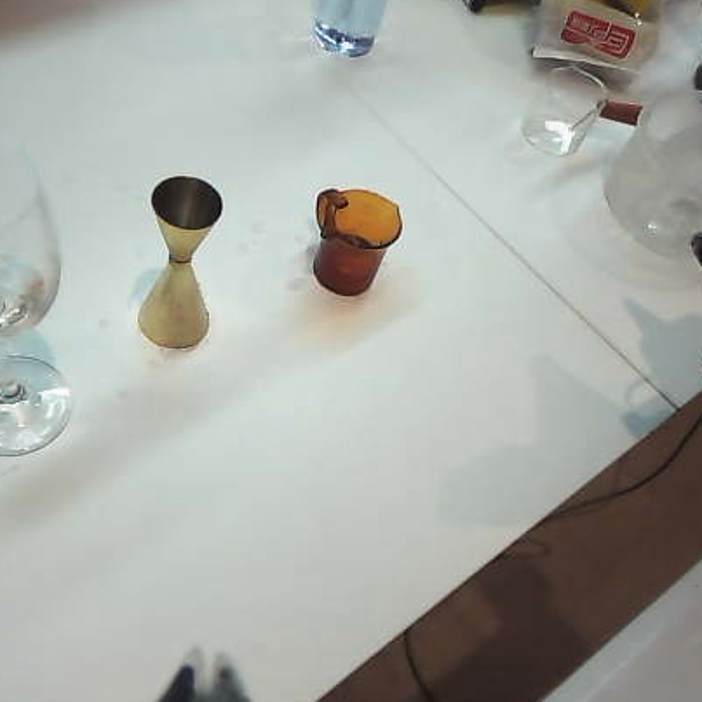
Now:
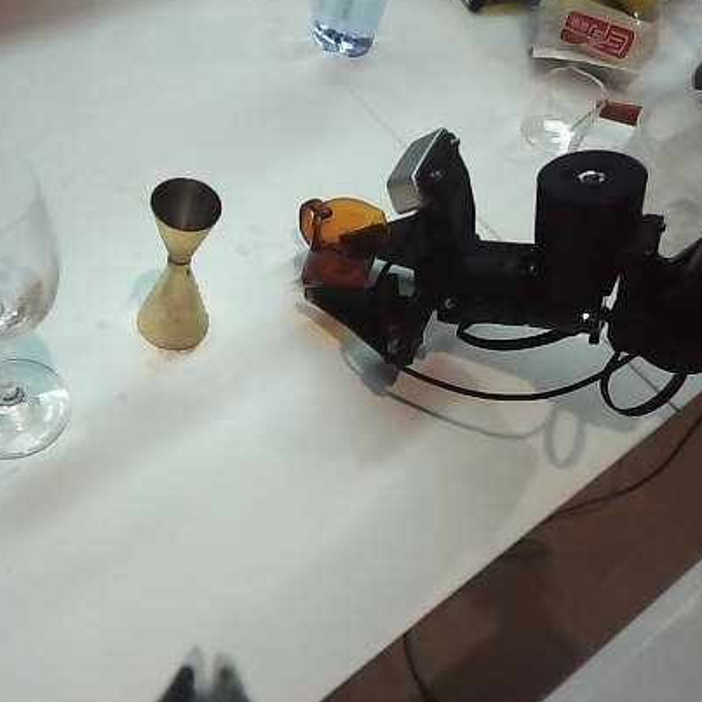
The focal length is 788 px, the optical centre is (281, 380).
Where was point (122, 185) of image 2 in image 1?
[123, 184]
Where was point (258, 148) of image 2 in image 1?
[259, 148]
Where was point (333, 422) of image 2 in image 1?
[334, 421]
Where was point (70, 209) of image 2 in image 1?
[71, 208]
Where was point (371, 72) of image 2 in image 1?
[372, 72]
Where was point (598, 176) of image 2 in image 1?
moved
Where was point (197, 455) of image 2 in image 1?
[198, 454]
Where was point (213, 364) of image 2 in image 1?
[214, 363]
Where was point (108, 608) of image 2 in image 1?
[109, 606]
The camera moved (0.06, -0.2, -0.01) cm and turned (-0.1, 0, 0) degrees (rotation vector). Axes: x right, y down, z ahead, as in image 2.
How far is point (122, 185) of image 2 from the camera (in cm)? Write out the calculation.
Match in image 1: (123, 184)
Lens distortion: small
With the camera's turn undone = (123, 184) rotated by (0.1, 0, 0) degrees = (123, 183)
Shift in y = 183 - 185 = -2 px, too small to triangulate
Estimated depth ≈ 64.1 cm
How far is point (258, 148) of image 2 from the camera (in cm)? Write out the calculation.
Match in image 1: (259, 148)
Lens distortion: small
With the camera's turn undone = (259, 148) rotated by (0.1, 0, 0) degrees = (259, 147)
Shift in x = 259 - 258 = 1 px, too small to triangulate
Estimated depth ≈ 69.0 cm
